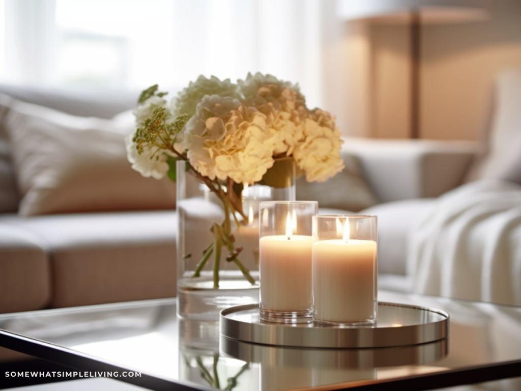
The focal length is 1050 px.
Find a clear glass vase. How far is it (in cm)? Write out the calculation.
Position in the image: (199, 240)
Edge pixels: (193, 318), (278, 160)
Size in the image = √((278 - 193)² + (318 - 160)²) = 179 px
Real size ≈ 26.6 cm
Depth = focal length × real size / size in the image = 1050 × 26.6 / 179 = 156.0 cm
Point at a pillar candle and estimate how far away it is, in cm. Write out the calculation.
Position in the image: (345, 280)
Edge pixels: (343, 322), (346, 240)
Size in the image = √((346 - 343)² + (322 - 240)²) = 82 px
Real size ≈ 10.5 cm
Depth = focal length × real size / size in the image = 1050 × 10.5 / 82 = 134.5 cm
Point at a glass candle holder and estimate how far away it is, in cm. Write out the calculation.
Position in the image: (286, 260)
Edge pixels: (285, 322), (287, 201)
Size in the image = √((287 - 285)² + (322 - 201)²) = 121 px
Real size ≈ 16.5 cm
Depth = focal length × real size / size in the image = 1050 × 16.5 / 121 = 143.2 cm
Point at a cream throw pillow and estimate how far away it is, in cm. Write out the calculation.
Position in the image: (340, 189)
Edge pixels: (297, 192), (369, 188)
Size in the image = √((369 - 297)² + (192 - 188)²) = 72 px
Real size ≈ 22.1 cm
Depth = focal length × real size / size in the image = 1050 × 22.1 / 72 = 322.3 cm
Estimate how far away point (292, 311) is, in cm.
142.9
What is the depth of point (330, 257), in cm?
136.4
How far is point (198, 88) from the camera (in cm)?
154.4
